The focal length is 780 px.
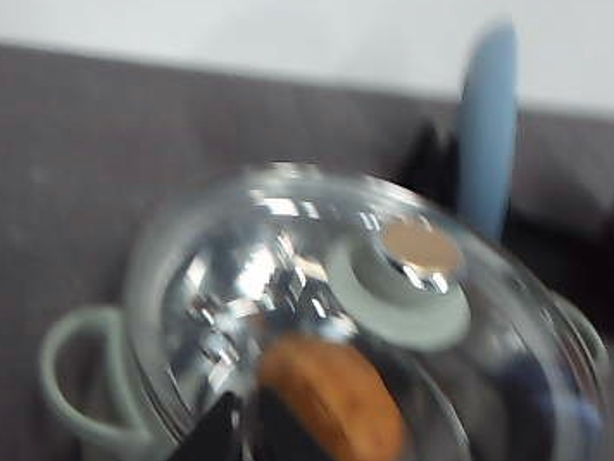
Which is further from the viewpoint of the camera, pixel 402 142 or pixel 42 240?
pixel 402 142

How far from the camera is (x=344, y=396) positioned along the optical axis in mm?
404

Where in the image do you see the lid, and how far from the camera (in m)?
(376, 328), 0.348 m

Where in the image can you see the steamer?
(88,389)

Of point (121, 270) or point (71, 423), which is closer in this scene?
point (71, 423)

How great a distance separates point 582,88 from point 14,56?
0.690 meters

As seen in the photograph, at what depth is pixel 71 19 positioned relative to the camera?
74.4 centimetres

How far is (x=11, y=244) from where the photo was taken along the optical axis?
1.792 ft

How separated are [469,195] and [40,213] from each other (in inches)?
12.58

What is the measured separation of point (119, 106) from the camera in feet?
2.363

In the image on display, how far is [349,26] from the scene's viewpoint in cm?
84.9

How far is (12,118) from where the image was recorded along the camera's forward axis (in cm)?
65.6

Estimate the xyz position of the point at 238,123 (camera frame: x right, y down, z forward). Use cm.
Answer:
(-6.7, -10.5, 76.1)

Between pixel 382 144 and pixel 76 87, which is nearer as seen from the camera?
pixel 76 87

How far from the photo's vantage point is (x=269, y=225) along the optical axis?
458mm

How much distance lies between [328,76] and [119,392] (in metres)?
0.613

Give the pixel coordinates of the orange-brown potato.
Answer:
(332, 408)

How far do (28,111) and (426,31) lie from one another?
45.0 cm

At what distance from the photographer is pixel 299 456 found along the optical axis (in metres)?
0.103

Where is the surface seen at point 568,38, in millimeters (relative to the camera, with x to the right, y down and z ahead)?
(311, -229, 959)
